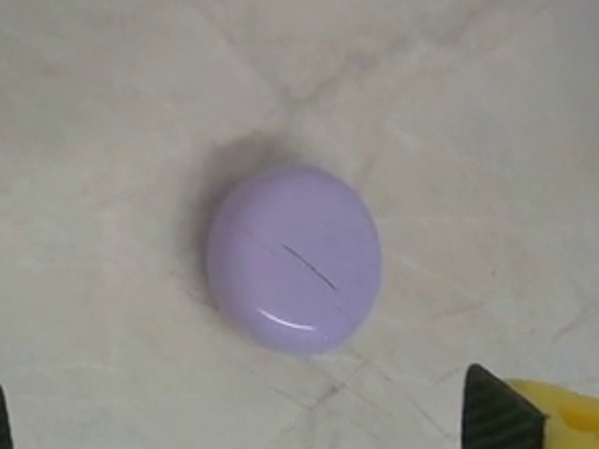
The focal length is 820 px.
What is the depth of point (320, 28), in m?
0.252
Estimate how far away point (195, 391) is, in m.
0.208
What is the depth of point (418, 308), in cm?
24.6
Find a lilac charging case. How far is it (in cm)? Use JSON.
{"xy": [293, 241], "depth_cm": 21.3}
